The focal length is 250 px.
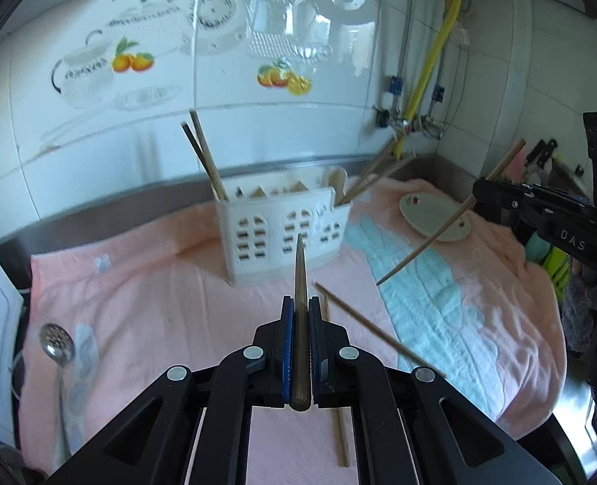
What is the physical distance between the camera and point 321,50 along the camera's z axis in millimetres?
328

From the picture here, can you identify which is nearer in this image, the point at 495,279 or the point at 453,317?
the point at 453,317

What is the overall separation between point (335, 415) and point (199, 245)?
335 millimetres

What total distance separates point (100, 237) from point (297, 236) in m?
0.33

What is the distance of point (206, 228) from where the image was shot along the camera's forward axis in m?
0.40

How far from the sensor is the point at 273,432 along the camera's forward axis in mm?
202

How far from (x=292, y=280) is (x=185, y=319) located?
169mm

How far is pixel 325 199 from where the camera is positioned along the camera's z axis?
317 mm

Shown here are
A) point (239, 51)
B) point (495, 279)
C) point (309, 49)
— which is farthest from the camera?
point (495, 279)

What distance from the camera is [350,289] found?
1.208 feet

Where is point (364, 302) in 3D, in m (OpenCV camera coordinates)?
(0.097, 0.089, 0.350)

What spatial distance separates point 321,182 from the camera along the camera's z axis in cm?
37.4

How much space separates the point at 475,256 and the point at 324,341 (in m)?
0.53

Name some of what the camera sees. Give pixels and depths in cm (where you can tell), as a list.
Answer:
- white utensil holder [283, 231]: 32.0 cm
- wooden chopstick [299, 271]: 14.7 cm
- slotted metal spoon [58, 348]

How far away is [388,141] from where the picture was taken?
52.6cm

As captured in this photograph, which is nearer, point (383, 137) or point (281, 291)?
point (281, 291)

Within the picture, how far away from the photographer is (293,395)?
0.227ft

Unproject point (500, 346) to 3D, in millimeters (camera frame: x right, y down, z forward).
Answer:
(332, 172, 278)
